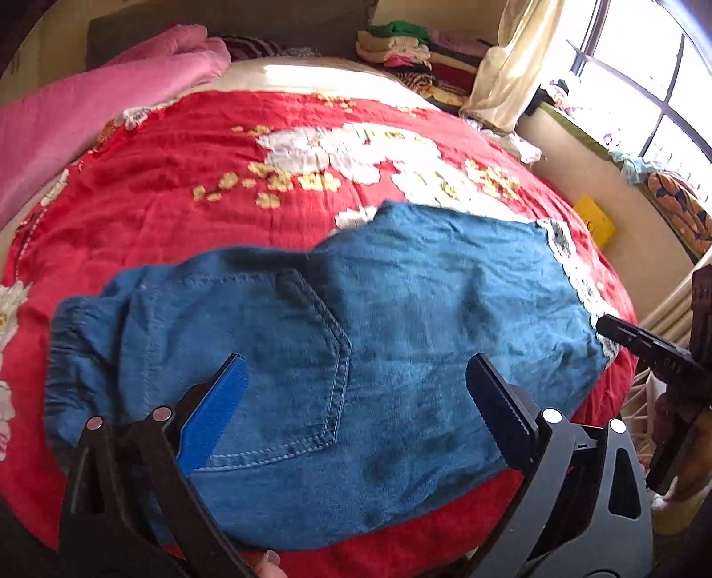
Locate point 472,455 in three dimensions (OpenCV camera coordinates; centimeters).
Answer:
(6.9, 10.1, 12.8)

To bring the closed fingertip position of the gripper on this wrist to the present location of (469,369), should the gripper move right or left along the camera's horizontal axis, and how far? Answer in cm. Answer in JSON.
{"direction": "right", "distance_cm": 4.8}

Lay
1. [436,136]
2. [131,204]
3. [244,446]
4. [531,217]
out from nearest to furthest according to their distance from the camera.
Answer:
1. [244,446]
2. [131,204]
3. [531,217]
4. [436,136]

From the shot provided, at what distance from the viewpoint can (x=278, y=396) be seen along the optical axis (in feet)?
0.40

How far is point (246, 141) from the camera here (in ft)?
0.96

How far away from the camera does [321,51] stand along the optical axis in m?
1.36

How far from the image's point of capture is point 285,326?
139 mm

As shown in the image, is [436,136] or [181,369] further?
[436,136]

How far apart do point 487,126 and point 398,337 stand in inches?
67.49

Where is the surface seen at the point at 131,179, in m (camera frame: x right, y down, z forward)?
(-0.248, -0.116, 0.212)

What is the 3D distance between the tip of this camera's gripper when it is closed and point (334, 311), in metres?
0.03

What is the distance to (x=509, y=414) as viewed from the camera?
70mm

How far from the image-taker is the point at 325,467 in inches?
4.31

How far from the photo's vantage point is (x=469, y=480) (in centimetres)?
11.9

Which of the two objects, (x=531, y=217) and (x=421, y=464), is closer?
(x=421, y=464)

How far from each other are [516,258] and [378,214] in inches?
5.79

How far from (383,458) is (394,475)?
0.037 feet

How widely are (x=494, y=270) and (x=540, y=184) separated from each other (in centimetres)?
39.0

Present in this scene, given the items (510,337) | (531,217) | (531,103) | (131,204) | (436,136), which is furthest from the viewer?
(531,103)

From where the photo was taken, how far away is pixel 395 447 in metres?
0.12

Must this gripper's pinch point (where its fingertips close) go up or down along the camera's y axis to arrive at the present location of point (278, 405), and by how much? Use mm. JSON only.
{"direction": "down", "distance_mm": 24}

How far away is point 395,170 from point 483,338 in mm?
237

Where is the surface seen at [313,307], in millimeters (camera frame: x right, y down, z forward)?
(-23, 12, 147)

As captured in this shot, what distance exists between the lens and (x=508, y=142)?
1.18 metres

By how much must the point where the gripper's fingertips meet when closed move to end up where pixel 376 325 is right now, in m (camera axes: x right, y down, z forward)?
(0.013, -0.011, 0.027)

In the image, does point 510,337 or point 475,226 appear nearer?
point 510,337

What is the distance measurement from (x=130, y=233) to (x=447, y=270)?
10.92 inches
